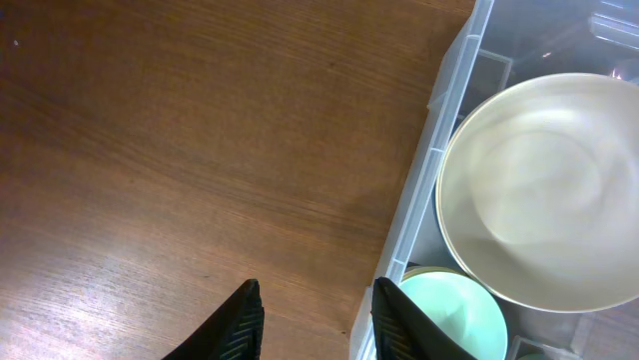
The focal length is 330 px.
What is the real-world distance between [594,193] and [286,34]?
1.172 feet

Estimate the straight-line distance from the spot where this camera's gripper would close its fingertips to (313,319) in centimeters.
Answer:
29.2

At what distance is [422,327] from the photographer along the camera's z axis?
65 millimetres

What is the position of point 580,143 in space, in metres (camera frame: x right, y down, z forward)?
(0.252, -0.037, 0.312)

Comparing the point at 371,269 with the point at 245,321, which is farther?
the point at 371,269

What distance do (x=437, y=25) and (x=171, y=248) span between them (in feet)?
1.269

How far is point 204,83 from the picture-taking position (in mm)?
363

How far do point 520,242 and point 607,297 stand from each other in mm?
78

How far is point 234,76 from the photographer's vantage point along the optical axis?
0.362 metres

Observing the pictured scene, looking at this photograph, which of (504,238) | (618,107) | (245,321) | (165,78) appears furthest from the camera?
(165,78)

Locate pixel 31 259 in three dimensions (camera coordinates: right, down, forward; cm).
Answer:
(-33.8, 9.1, 37.4)

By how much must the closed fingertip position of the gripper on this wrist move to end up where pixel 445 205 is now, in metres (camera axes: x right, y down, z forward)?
(0.115, -0.011, 0.201)

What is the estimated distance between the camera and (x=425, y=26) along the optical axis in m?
0.353

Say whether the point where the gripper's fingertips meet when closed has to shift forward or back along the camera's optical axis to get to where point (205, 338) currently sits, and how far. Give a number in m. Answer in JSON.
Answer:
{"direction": "back", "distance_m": 0.034}

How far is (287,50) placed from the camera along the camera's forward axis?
35.9cm

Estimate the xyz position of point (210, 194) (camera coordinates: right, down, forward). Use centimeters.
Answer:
(-12.5, 1.5, 36.4)

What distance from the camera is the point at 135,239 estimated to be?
368 mm

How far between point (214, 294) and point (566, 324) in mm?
391

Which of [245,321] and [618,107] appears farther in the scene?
[618,107]

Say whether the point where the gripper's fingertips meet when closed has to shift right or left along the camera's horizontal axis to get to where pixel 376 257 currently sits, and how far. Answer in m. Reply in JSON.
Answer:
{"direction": "right", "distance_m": 0.062}

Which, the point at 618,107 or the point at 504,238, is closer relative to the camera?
the point at 618,107

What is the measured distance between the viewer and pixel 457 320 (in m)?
0.323

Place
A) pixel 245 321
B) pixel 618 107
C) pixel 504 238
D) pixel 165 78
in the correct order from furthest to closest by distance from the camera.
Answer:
1. pixel 165 78
2. pixel 504 238
3. pixel 618 107
4. pixel 245 321

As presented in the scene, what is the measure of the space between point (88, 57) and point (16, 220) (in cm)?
20.7

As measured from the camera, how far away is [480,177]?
330mm

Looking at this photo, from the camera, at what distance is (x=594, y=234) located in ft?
1.029

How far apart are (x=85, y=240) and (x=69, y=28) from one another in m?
0.244
